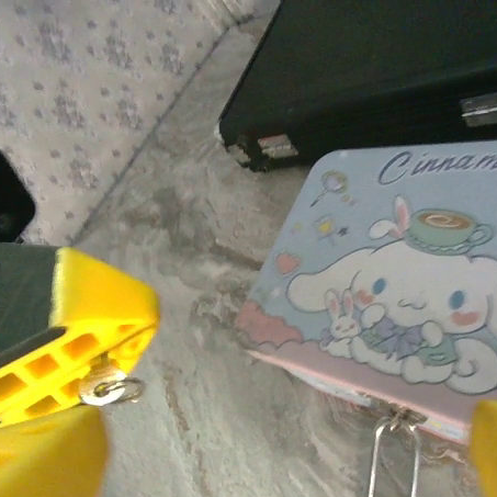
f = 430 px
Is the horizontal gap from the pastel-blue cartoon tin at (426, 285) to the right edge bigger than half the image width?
no
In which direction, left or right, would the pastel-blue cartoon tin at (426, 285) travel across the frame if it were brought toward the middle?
left
